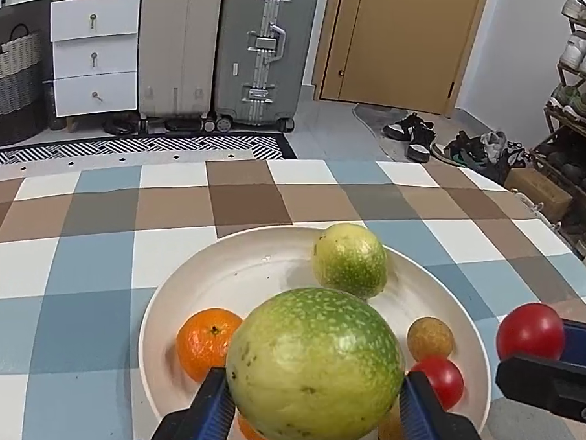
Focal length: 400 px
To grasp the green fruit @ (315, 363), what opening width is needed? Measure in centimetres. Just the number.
4.9
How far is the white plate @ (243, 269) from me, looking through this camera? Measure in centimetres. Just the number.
29.6
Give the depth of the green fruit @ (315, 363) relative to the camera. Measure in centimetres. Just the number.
10.5
